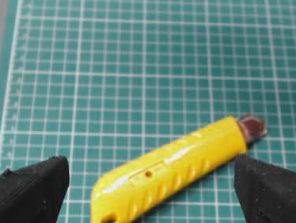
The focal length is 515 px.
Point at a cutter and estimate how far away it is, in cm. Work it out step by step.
Position in the image: (169, 174)
Opposite edges: (158, 148), (183, 187)
Size in pixels = √((183 − 158)² + (187 − 148)²) = 46 px
True size ≈ 3.0 cm
Depth = focal length × true size ÷ size in pixels = 515 × 3.0 ÷ 46 = 33.6 cm
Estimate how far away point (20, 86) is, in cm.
36.3
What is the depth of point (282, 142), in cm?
35.5
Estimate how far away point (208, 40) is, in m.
0.385
